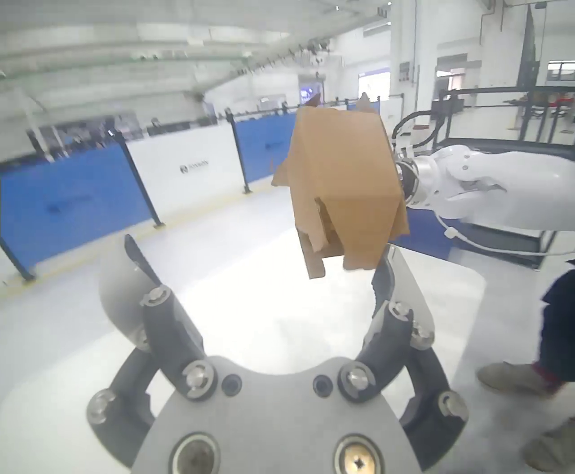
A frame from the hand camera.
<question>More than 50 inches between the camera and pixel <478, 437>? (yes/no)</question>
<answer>no</answer>
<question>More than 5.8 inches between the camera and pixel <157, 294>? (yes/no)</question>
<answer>no</answer>
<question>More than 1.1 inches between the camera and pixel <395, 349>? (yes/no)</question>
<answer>yes</answer>
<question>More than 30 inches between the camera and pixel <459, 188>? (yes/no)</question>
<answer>no</answer>
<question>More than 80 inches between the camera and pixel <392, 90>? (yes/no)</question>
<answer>yes</answer>
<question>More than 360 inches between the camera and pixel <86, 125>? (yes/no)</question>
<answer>no</answer>
